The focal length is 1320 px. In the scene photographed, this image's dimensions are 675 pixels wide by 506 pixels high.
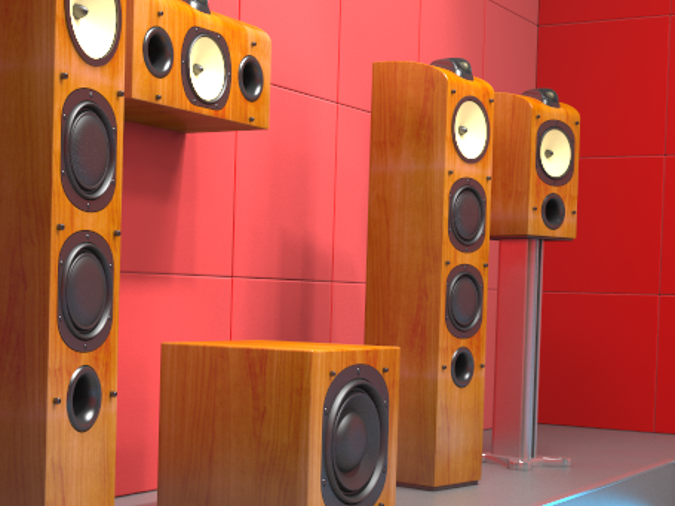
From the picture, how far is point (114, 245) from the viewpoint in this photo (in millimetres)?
2041

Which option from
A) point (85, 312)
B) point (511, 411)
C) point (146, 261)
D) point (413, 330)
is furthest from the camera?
point (511, 411)

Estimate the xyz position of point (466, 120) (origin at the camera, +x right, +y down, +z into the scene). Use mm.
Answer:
(315, -320, 3248)

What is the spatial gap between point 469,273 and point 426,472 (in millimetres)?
494

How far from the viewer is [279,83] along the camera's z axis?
3457mm

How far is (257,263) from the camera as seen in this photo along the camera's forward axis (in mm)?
3371

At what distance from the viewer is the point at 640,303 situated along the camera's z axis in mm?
4794

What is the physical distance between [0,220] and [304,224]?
5.65ft

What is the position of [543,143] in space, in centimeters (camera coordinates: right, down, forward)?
(57, -30, 366)

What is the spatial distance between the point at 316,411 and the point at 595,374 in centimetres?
264

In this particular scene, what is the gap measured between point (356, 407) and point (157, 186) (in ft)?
2.50

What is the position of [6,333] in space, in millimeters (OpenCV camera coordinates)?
(-477, 116, 1887)

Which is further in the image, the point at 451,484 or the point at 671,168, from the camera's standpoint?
the point at 671,168

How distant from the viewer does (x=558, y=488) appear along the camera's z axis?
3.24m

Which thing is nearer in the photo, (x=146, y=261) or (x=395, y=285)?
(x=146, y=261)

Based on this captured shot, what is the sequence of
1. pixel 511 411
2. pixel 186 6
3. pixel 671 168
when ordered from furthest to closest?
pixel 671 168 → pixel 511 411 → pixel 186 6

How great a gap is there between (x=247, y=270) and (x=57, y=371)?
146 cm

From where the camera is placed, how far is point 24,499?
6.13 feet

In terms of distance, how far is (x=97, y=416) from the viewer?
1.98m

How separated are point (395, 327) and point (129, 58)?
101 cm

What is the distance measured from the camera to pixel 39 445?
1.86 metres

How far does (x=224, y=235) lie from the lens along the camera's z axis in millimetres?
3242

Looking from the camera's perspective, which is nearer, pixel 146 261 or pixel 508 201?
pixel 146 261
